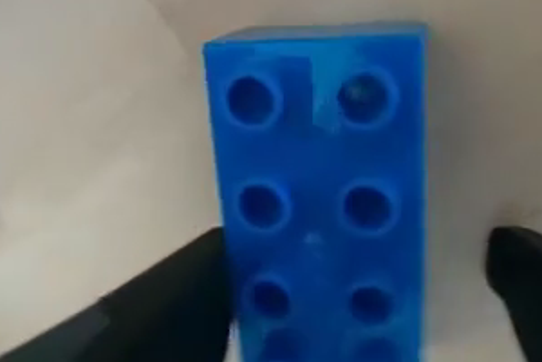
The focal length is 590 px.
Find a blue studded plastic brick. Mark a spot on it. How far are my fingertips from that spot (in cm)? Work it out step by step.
Where the fingertips would meet: pixel (372, 256), depth ~ 11.0 cm
Blue studded plastic brick: pixel (315, 87), depth ~ 7.2 cm
Ahead = object depth - fingertip depth = 7.2 - 11.0 = -3.8 cm
Right of the fingertips ~ -1.0 cm
Down from the fingertips ~ -2.7 cm
Straight-line distance = sqrt(ahead**2 + right**2 + down**2) = sqrt((-3.8)**2 + (-1.0)**2 + (-2.7)**2) = 4.8 cm
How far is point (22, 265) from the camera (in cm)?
10.9
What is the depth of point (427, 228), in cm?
9.5
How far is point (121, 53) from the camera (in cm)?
9.3
